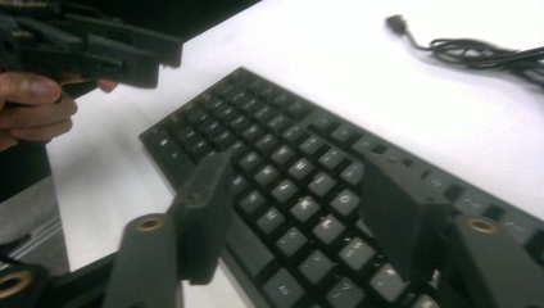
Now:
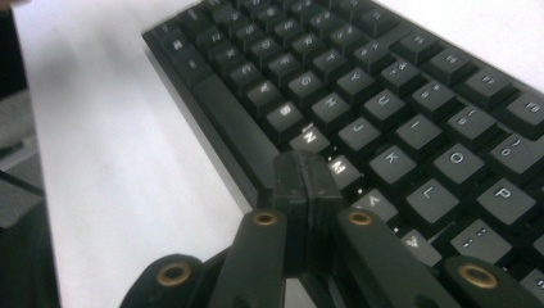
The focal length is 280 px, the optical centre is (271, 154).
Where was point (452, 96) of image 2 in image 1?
[344, 157]
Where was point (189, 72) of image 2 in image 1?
[172, 161]
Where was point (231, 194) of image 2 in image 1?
hidden
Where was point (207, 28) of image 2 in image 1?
[184, 127]
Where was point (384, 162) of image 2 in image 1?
[299, 208]
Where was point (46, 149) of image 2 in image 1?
[68, 231]
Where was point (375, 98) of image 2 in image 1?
[295, 164]
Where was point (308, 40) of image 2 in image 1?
[252, 129]
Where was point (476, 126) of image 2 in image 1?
[359, 176]
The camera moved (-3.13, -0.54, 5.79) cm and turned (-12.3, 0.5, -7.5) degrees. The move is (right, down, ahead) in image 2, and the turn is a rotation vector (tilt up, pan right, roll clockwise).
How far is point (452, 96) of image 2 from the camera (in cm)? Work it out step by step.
Match in image 1: (344, 157)
Lens distortion: small
With the camera's turn undone = (344, 157) rotated by (12.3, -0.5, 7.5) degrees = (346, 106)
Disparity in x = 346 - 452 = -106 px
Pixels from centre = 346 - 271 = 75 px
Depth = (focal length * move right - pixels from centre * move ahead) / disparity = (280 * (-3.13) - 75 * 5.79) / (-106) = (-876.4 - 434.25) / (-106) = -1310.65 / (-106) = 12.4 cm
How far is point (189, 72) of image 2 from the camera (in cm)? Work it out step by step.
Match in image 1: (172, 161)
Lens distortion: small
With the camera's turn undone = (172, 161) rotated by (12.3, -0.5, 7.5) degrees = (171, 87)
Disparity in x = 171 - 189 = -18 px
Pixels from centre = 171 - 271 = -100 px
Depth = (focal length * move right - pixels from centre * move ahead) / disparity = (280 * (-3.13) - (-100) * 5.79) / (-18) = (-876.4 - (-579)) / (-18) = -297.4 / (-18) = 16.5 cm
